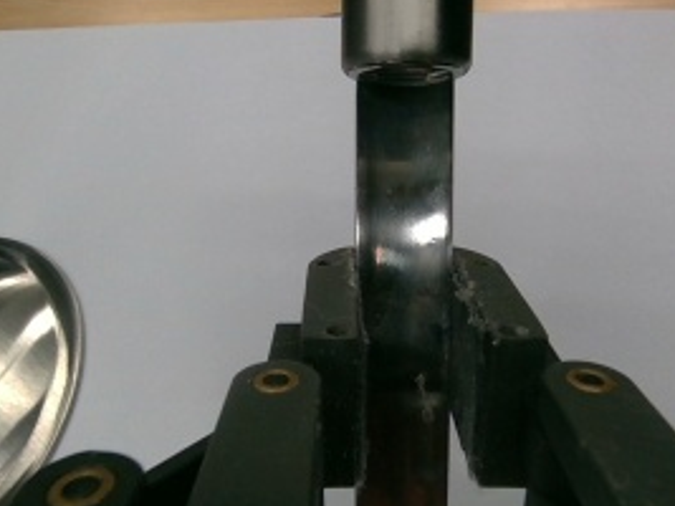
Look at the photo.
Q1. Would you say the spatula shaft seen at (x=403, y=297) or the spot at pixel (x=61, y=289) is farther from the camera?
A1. the spot at pixel (x=61, y=289)

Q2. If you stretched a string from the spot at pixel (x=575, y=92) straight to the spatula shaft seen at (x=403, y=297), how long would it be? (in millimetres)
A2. 182 millimetres

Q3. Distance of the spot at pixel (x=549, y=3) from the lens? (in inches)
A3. 11.5 inches

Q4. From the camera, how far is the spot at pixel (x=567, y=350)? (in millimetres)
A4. 174 millimetres

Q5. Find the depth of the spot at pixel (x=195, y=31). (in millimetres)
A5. 302 millimetres

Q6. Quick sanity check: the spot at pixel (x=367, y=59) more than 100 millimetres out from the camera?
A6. nope

